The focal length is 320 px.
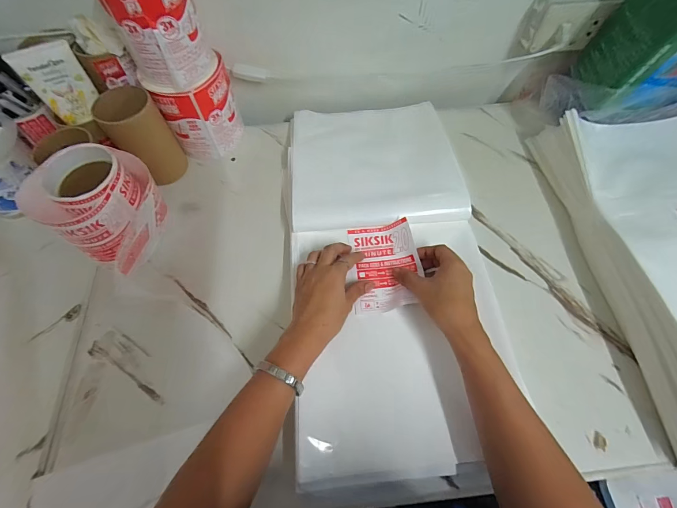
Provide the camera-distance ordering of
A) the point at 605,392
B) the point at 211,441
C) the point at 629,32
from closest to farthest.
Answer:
the point at 211,441
the point at 605,392
the point at 629,32

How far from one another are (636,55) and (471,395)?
1.662 ft

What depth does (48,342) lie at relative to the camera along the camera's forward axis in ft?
1.435

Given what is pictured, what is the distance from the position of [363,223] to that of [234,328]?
0.768 feet

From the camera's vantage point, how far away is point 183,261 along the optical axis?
494 millimetres

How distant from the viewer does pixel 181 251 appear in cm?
50.2

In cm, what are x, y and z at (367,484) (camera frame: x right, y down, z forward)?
(2.9, 23.7, 33.4)

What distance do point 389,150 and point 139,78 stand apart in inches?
15.08

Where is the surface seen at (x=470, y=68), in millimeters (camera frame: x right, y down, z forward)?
(246, -345, 606)

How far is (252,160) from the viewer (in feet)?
1.880

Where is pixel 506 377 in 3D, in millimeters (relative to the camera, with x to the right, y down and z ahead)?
(163, 120, 316)

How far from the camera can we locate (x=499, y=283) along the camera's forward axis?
0.453 m

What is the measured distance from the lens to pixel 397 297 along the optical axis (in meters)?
0.424

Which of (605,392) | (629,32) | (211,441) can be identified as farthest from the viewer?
(629,32)

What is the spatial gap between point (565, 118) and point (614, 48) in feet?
0.355

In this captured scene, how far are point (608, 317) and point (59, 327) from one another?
74.2 cm

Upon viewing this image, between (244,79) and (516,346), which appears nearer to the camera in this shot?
(516,346)

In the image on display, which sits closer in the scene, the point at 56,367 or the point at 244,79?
the point at 56,367

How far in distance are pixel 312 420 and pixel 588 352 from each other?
14.20 inches

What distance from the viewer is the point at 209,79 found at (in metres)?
0.476

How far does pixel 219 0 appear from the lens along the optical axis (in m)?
0.485

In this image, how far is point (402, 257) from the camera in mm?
447
